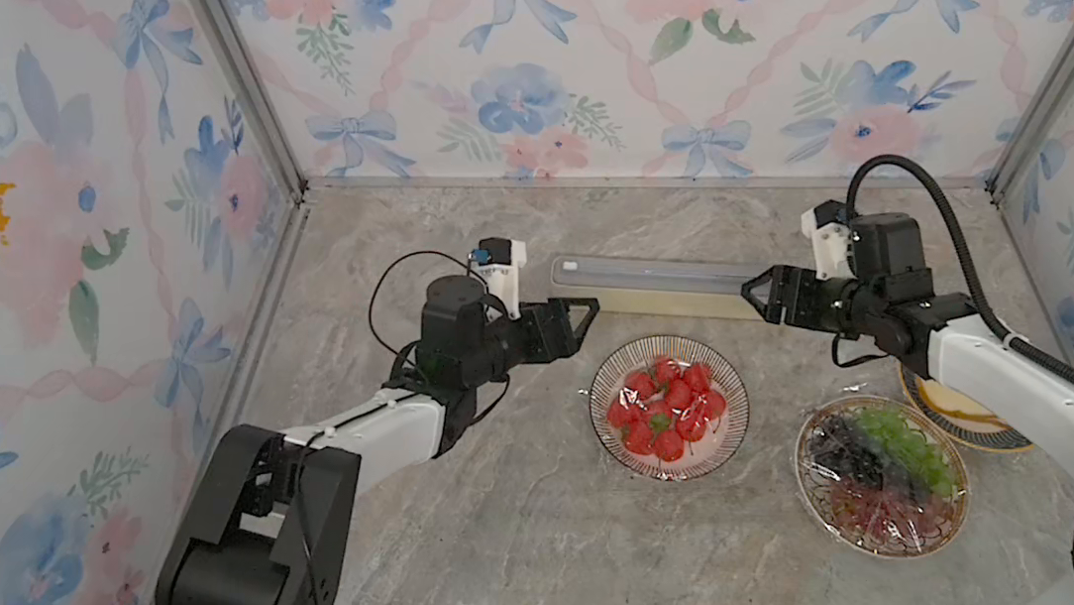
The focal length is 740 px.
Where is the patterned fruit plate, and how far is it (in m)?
(819, 510), 0.863 m
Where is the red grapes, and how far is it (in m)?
(885, 517), 0.841 m
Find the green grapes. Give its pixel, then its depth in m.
(893, 428), 0.915 m
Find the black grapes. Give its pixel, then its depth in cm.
(840, 444), 90.1 cm
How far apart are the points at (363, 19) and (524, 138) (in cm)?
30.2
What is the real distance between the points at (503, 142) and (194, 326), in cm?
52.5
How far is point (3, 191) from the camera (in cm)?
65.0
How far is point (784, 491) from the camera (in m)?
0.907
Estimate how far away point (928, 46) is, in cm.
107.7
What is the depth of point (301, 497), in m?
0.472
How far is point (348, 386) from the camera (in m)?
0.997
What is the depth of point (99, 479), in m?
0.790
